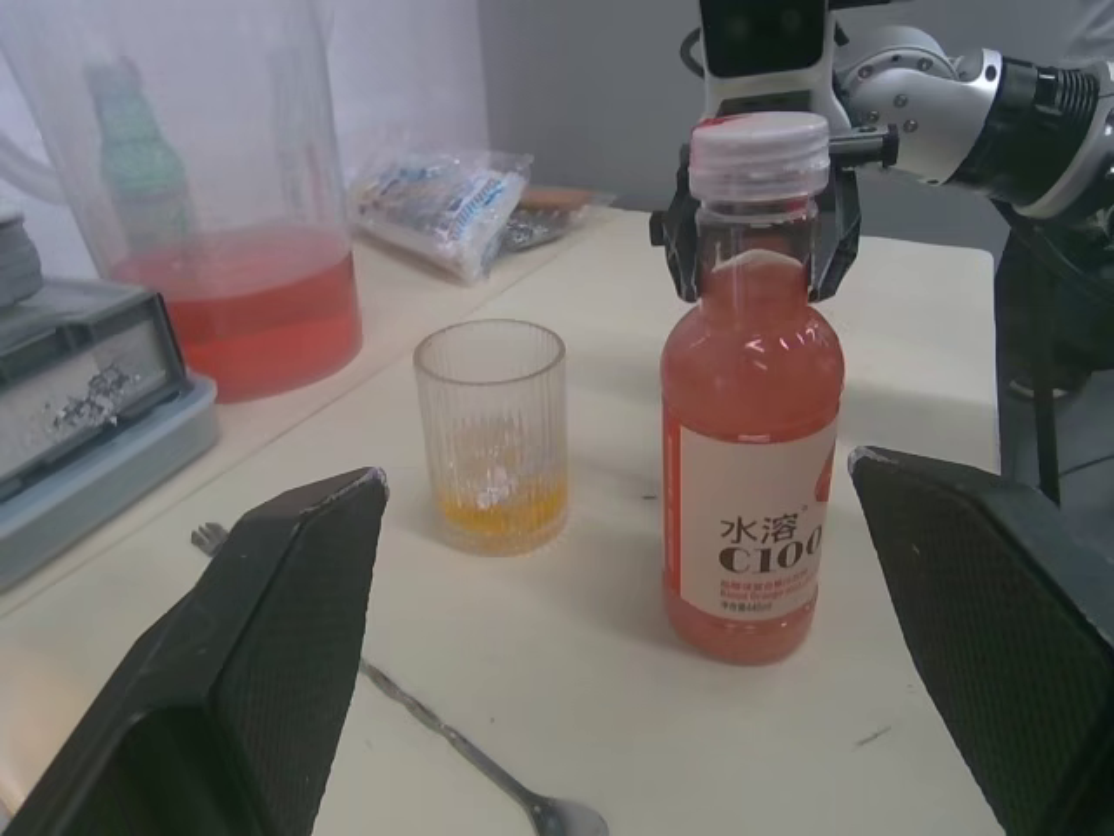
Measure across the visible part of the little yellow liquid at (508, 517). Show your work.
Actual span ≈ 5.7 cm
Endpoints: (450, 527), (566, 508)
Apparent span = sqrt((566 - 450)^2 + (527 - 508)^2) = 118 px
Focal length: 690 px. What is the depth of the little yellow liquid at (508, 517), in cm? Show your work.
Depth = focal length * actual span / apparent span = 690 * 5.7 / 118 = 33.3 cm
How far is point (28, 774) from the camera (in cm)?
23.8
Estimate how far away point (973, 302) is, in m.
0.551
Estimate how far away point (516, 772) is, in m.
0.233
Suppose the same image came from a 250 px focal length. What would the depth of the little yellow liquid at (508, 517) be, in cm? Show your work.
Depth = focal length * actual span / apparent span = 250 * 5.7 / 118 = 12.1 cm
